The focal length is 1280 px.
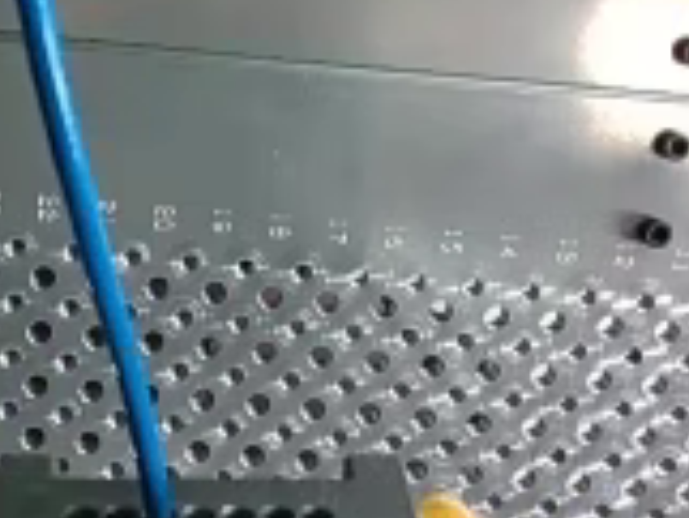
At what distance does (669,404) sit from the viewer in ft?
1.573

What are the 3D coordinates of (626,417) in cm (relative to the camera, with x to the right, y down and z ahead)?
(10.1, 5.7, 47.8)

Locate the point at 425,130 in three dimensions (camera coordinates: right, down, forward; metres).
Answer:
(0.027, -0.043, 0.443)

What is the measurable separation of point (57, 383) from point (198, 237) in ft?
0.239

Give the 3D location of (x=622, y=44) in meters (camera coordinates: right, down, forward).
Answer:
(0.090, -0.070, 0.445)

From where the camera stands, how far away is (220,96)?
43.2 cm

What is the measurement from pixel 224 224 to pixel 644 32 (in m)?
0.151

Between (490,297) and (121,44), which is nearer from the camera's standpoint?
(121,44)

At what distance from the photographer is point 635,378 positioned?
0.475 metres

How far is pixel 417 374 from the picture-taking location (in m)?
0.465

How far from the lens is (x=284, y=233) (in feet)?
1.462

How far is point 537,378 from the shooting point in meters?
0.474

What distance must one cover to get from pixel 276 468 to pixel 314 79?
0.141 m

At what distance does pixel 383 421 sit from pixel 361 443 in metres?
0.011

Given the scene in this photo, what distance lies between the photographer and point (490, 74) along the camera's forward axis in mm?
442

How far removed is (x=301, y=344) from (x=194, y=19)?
11.8cm

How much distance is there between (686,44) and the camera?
17.51 inches

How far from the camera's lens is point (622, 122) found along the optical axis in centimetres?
45.2

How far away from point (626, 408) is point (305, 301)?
0.124m

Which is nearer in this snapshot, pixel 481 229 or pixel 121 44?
pixel 121 44
